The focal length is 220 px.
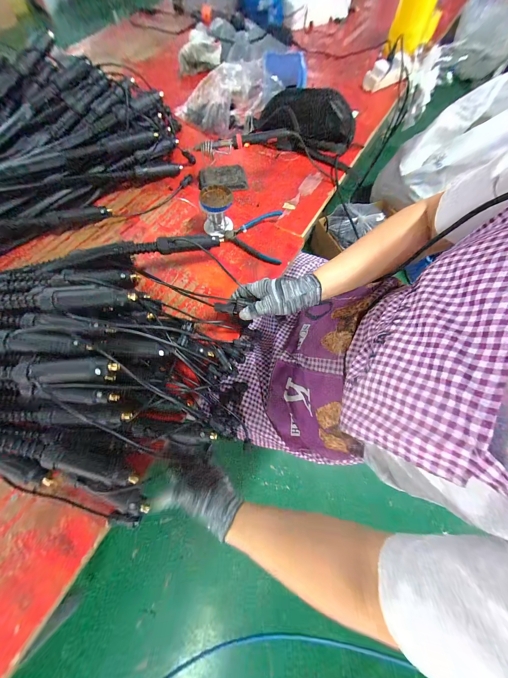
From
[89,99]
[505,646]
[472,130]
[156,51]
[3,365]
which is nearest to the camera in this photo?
[505,646]

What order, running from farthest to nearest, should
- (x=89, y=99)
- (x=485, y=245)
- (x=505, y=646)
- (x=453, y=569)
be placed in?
(x=89, y=99)
(x=485, y=245)
(x=453, y=569)
(x=505, y=646)

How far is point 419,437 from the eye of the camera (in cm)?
16.9

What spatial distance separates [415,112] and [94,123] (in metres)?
1.14

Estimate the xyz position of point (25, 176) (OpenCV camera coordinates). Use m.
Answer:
(-0.452, -0.320, 0.434)

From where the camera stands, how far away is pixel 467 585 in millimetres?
152

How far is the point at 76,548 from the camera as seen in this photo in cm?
29.4

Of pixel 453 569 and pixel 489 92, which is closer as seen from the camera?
pixel 453 569

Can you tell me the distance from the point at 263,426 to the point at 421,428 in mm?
276

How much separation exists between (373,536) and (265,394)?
23.8cm

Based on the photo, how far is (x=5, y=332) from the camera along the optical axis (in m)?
0.29

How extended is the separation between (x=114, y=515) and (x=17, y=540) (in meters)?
0.14

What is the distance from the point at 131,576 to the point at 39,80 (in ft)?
5.20

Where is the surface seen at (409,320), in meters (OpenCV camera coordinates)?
(0.159, -0.019, 0.224)

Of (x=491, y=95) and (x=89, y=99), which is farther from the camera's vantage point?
(x=491, y=95)

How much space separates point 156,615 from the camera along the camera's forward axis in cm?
85.5

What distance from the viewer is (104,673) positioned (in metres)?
0.78

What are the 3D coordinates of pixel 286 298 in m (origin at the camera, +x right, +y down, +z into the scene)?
(0.048, -0.059, 0.325)

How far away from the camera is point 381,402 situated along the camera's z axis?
0.21 meters

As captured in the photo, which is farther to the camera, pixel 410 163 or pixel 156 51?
pixel 410 163

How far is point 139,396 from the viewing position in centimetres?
32.6

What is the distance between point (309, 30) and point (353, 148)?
2.525 ft

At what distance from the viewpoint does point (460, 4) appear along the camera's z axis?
1013 millimetres
